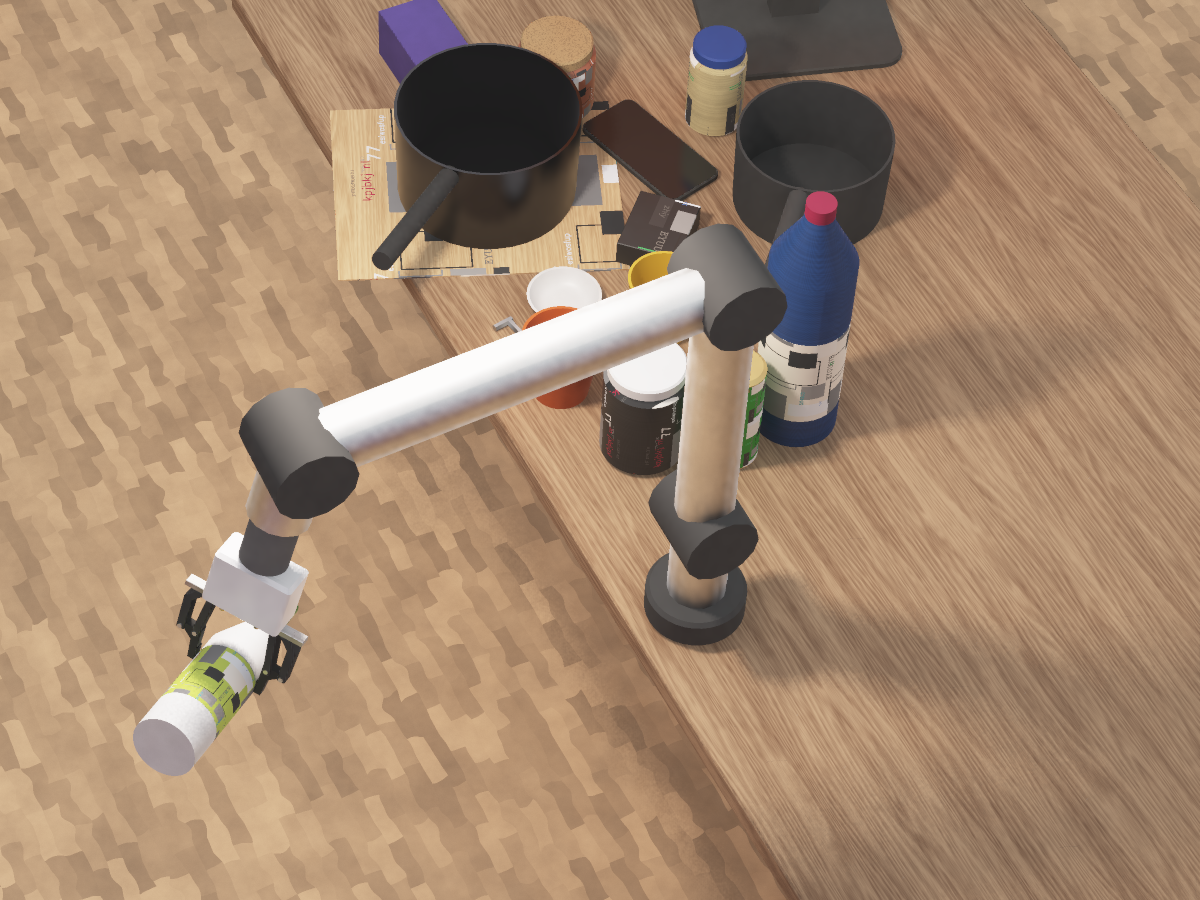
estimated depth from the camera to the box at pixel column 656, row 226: 11.1 feet.
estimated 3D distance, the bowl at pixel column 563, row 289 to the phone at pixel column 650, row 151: 0.7 feet.
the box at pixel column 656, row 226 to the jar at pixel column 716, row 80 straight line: 0.6 feet.
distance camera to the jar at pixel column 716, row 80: 11.3 feet.
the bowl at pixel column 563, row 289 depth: 11.0 feet.
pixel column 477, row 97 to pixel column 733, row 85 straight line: 0.9 feet.
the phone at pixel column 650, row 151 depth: 11.4 feet.
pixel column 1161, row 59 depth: 14.8 feet.
